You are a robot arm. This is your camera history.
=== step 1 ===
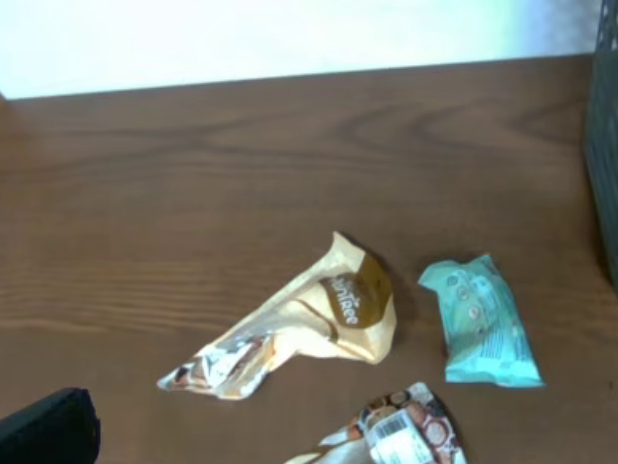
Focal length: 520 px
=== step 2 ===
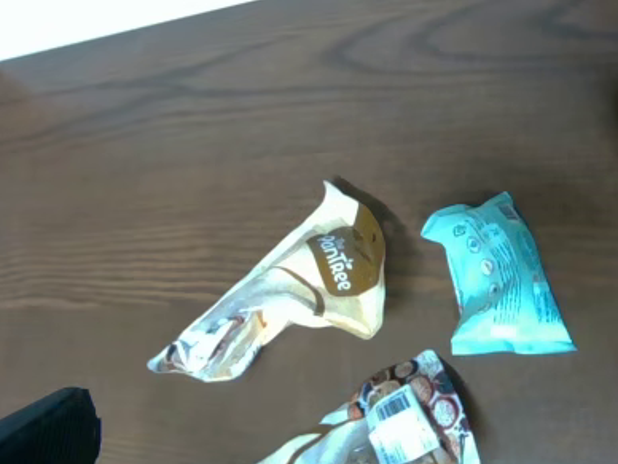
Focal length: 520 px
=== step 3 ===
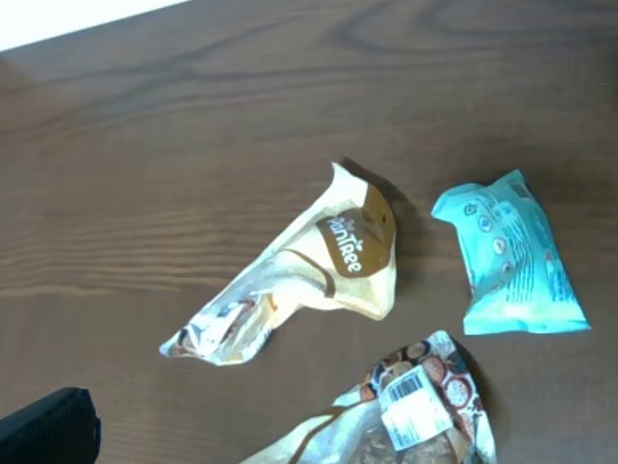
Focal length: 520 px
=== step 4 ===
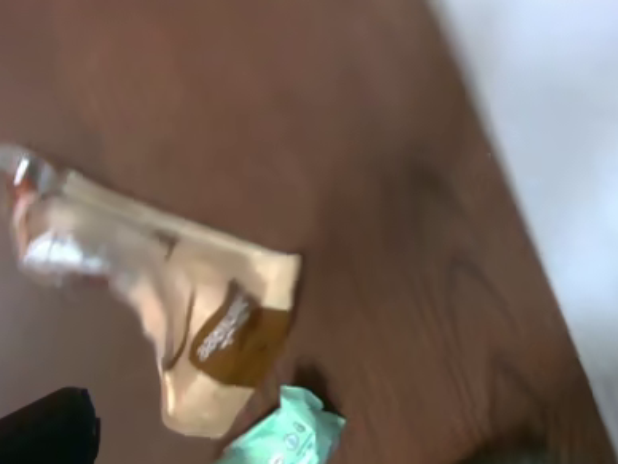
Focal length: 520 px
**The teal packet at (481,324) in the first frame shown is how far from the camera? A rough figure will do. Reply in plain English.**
Looks like 422 millimetres.

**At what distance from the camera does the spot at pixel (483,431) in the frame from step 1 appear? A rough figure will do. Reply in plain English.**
It's about 408 millimetres away.

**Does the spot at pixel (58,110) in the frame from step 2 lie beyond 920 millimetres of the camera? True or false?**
false

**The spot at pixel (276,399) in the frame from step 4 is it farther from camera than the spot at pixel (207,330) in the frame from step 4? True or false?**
true

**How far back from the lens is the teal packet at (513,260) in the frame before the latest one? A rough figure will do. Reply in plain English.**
Close to 340 millimetres.

